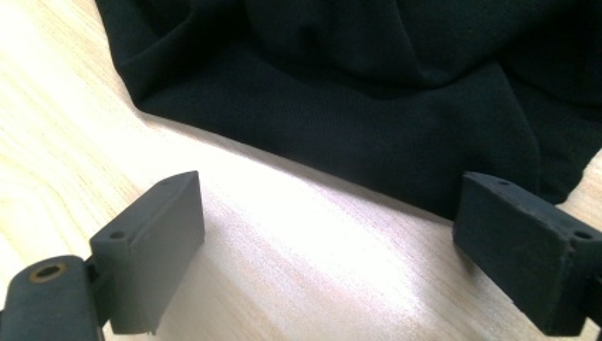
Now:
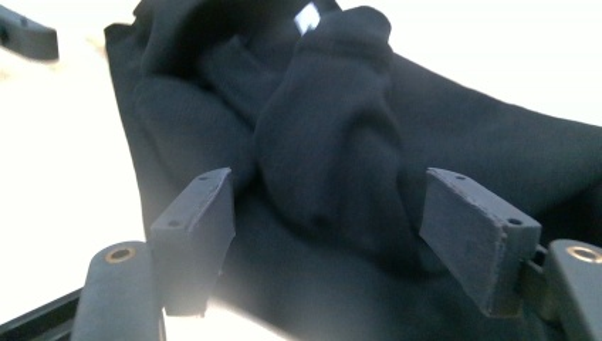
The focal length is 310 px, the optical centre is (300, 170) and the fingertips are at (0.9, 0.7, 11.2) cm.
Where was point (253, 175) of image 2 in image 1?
[235, 7]
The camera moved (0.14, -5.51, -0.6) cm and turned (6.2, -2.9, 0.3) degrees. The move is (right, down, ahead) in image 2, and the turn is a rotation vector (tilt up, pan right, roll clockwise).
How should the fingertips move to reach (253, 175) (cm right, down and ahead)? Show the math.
Match in image 1: (235, 7)
Lens distortion: small
Corrected for the turn = (235, 7) rotated by (-6.2, 2.9, -0.3) degrees = (253, 49)
Parallax in y = 49 - 175 = -126 px
Pixels from centre = 49 - 170 = -121 px
Depth = (focal length * move down - pixels from centre * move ahead) / parallax = (310 * (-5.51) - (-121) * (-0.6)) / (-126) = (-1708.1 - 72.6) / (-126) = -1780.7 / (-126) = 14.1 cm
Right of the camera = (x - centre x) * depth / focal length = (253 - 300) * 14.1 / 310 = -2.1 cm
Down from the camera = (y - centre y) * depth / focal length = (175 - 170) * 14.1 / 310 = 0.2 cm
From the fingertips = (right, down, depth) - fingertips = (-2.1, 0.2, 14.1) - (0.9, 0.7, 11.2) = (-3.0, -0.5, 2.9) cm
Between the fingers? no
